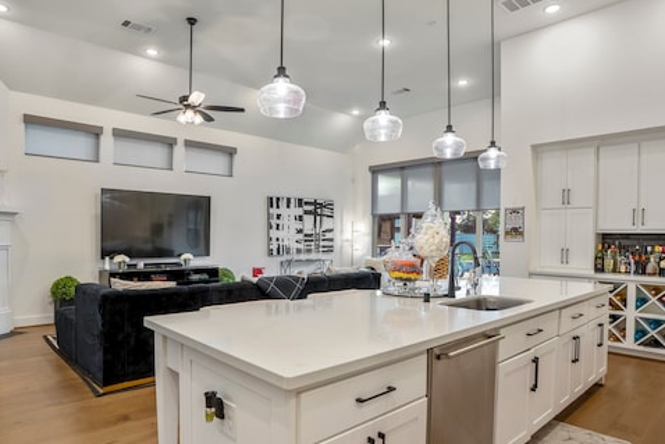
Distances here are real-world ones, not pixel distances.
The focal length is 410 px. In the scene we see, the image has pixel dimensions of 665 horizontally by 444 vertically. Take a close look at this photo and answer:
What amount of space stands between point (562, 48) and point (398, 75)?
2134mm

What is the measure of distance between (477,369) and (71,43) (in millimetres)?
5698

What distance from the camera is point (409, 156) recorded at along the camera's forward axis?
27.1ft

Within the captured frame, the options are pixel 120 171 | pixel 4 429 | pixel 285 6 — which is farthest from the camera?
pixel 120 171

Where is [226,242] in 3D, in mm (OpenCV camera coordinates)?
(-1880, 370, 7123)

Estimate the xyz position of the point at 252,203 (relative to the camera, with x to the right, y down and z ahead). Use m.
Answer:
(-1.49, -0.33, 7.51)

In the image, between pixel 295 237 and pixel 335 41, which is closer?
pixel 335 41

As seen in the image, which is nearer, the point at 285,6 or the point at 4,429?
the point at 4,429

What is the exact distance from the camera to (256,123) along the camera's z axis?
24.1 ft

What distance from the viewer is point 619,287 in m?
4.57

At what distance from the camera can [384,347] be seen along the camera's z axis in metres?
1.36

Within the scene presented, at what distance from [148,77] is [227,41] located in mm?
1496

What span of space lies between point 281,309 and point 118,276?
4.38 m

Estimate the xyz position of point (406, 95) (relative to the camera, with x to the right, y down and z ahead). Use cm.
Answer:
(124, -214, 705)

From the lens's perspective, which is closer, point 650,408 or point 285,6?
point 650,408

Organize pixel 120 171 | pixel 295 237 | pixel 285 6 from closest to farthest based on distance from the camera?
1. pixel 285 6
2. pixel 120 171
3. pixel 295 237

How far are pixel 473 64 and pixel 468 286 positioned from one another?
420cm

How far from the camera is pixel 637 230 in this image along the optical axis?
4556mm

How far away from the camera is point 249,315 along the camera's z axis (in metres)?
1.84

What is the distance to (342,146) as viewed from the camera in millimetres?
8947

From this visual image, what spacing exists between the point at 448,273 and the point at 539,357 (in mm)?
653

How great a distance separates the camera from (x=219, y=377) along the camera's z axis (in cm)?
134

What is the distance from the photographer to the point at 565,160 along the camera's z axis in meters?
5.00
